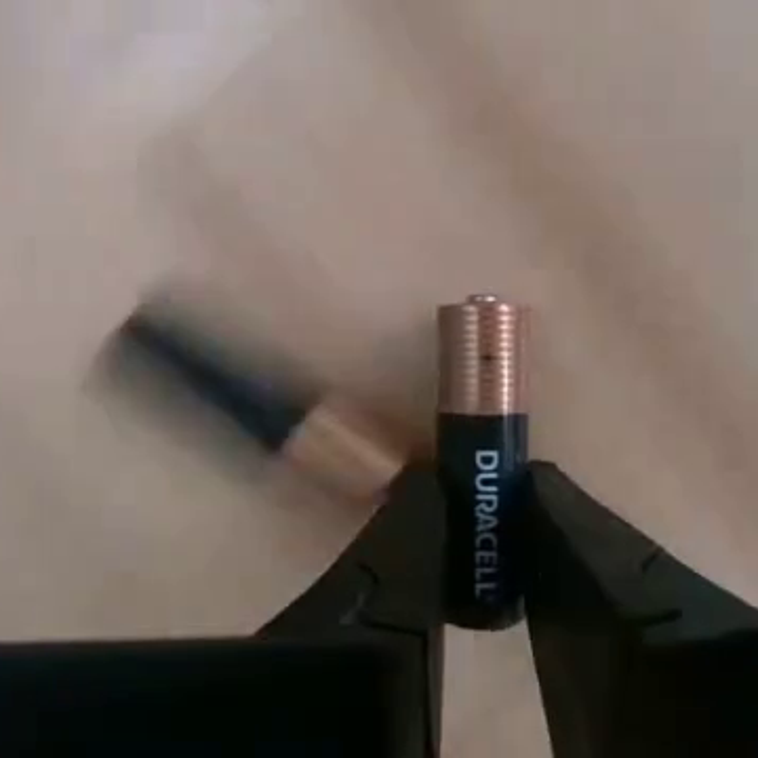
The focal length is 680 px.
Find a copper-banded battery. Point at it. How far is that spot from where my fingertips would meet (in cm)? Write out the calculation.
Where the fingertips would meet: at (485, 497), depth ≈ 10.9 cm
Copper-banded battery: at (483, 325), depth ≈ 10.0 cm
Ahead = object depth − fingertip depth = 10.0 − 10.9 = -0.9 cm
Right of the fingertips ≈ -0.1 cm
Down from the fingertips ≈ -2.7 cm
Distance = √(ahead² + right² + down²) = √((-0.9)² + (-0.1)² + (-2.7)²) = 2.8 cm
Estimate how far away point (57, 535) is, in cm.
13.1
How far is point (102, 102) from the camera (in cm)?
12.0
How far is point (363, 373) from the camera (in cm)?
12.0
